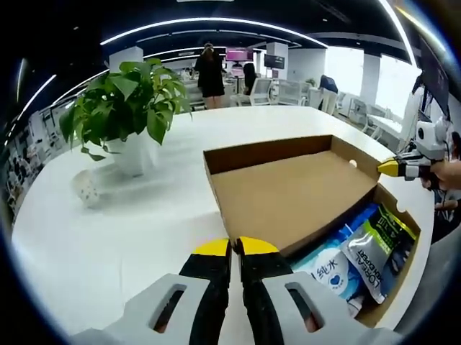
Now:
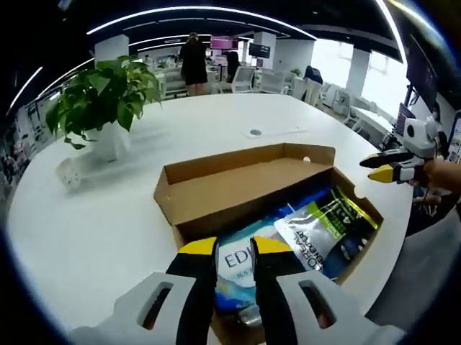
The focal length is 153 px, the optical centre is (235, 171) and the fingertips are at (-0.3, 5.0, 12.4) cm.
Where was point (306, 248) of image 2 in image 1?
[367, 266]
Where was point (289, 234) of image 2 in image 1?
[352, 255]
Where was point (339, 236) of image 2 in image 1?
[389, 250]
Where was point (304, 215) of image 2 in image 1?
[361, 235]
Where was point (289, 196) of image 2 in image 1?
[344, 217]
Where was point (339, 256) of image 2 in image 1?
[390, 269]
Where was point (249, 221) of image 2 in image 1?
[313, 247]
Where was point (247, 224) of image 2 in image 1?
[312, 250]
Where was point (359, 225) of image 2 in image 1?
[402, 238]
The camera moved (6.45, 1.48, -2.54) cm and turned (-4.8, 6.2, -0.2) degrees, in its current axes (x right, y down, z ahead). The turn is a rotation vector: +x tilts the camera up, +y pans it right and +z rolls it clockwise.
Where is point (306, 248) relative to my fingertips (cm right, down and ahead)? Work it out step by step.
In image 1: (367, 266)
Lens distortion: too large to triangulate
Estimated depth ≈ 16.0 cm
Right of the camera ≈ 9.0 cm
Down from the camera ≈ 9.8 cm
Offset = (right, down, depth) - fingertips = (9.0, 9.8, 16.0) - (-0.3, 5.0, 12.4) = (9.3, 4.8, 3.6) cm
Would the fingertips close on that exact spot? no
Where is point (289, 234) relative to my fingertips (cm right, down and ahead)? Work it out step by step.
In image 1: (352, 255)
Lens distortion: too large to triangulate
Estimated depth ≈ 17.7 cm
Right of the camera ≈ 6.9 cm
Down from the camera ≈ 8.3 cm
Offset = (right, down, depth) - fingertips = (6.9, 8.3, 17.7) - (-0.3, 5.0, 12.4) = (7.2, 3.3, 5.3) cm
Would the fingertips close on that exact spot? no
